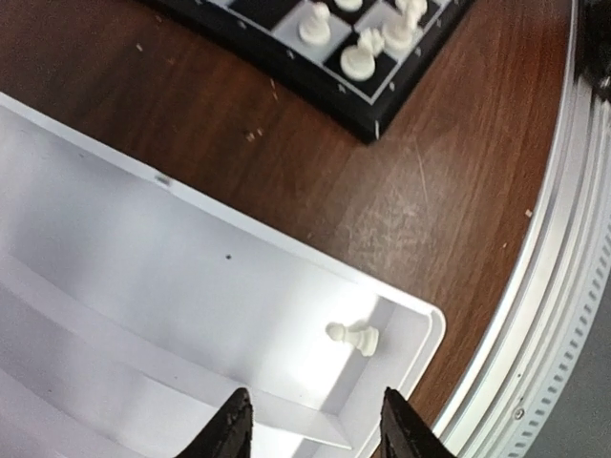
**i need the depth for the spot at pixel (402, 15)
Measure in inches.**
6.0 inches.

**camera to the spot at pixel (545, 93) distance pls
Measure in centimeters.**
19.4 centimeters.

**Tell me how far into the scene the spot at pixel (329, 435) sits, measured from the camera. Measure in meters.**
0.141 meters.

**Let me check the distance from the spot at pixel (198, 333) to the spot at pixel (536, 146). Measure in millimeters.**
255 millimeters.

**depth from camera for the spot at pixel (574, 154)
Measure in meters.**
0.200 meters.

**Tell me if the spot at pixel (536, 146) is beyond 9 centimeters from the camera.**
Yes.

